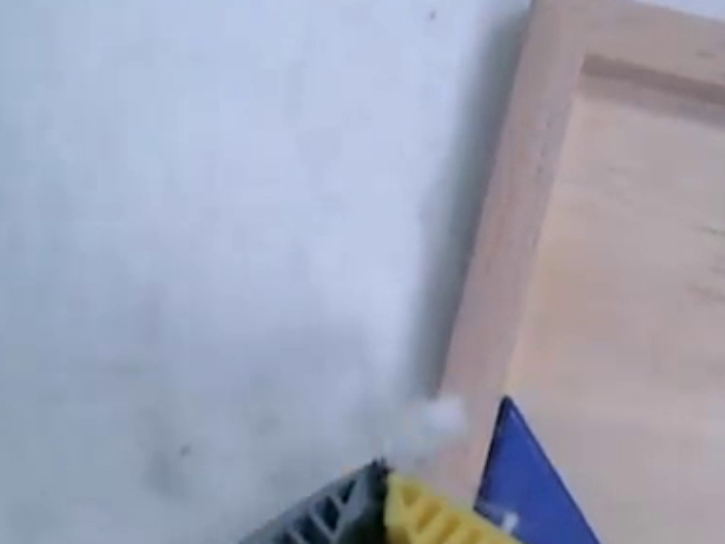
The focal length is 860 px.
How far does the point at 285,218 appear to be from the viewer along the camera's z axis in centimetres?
14.5

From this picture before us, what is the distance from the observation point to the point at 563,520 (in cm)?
13.3

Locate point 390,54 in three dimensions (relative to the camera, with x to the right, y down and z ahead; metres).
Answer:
(0.005, -0.035, 0.144)

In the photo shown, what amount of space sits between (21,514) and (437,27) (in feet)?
0.347

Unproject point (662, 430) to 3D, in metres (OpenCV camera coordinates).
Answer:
(0.049, 0.026, 0.137)

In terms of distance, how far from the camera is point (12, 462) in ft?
0.484

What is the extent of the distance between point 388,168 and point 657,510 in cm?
7.2

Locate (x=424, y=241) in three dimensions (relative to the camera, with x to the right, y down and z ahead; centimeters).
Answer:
(1.0, -0.5, 14.2)

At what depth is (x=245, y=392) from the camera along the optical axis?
144 millimetres

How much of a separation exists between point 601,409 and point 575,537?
21mm

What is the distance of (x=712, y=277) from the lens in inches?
5.41

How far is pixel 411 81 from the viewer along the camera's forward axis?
143 mm

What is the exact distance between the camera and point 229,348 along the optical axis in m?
0.145

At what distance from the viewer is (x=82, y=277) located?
0.148 m

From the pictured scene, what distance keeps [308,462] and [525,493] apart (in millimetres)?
36

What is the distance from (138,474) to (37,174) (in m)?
0.052

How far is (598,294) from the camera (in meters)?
0.139

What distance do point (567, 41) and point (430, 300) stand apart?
0.151 ft
